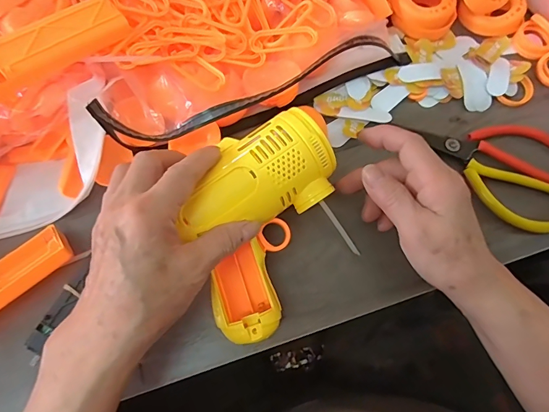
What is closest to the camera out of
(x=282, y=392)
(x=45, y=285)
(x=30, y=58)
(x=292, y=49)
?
(x=30, y=58)

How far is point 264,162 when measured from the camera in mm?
251

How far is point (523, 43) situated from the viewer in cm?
35.9

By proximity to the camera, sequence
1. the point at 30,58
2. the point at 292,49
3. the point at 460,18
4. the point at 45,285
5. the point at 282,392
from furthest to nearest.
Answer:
the point at 282,392 → the point at 460,18 → the point at 292,49 → the point at 45,285 → the point at 30,58

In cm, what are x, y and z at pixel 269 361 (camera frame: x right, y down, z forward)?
(-0.6, 20.1, 49.3)

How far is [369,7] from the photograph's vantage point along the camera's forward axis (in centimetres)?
34.6

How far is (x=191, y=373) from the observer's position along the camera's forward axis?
27.8 centimetres

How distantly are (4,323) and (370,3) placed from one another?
394mm

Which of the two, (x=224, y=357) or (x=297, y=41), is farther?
(x=297, y=41)

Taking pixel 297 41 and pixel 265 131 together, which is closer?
pixel 265 131

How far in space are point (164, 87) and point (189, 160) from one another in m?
0.09

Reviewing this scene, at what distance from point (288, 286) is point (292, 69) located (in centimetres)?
17.1

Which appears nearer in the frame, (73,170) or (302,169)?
(302,169)

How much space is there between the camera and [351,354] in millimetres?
440

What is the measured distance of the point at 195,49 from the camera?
0.998 ft

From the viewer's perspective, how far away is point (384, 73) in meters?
0.34

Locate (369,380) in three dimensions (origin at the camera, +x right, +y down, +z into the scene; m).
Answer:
(0.098, 0.180, 0.394)

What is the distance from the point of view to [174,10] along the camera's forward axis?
31.2 cm

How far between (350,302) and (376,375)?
0.15 m

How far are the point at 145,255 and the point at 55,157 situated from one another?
17.7 cm

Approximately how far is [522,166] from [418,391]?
0.23m

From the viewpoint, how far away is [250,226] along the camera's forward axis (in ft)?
0.82

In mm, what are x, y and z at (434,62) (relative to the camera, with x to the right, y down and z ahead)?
(148, -132, 352)
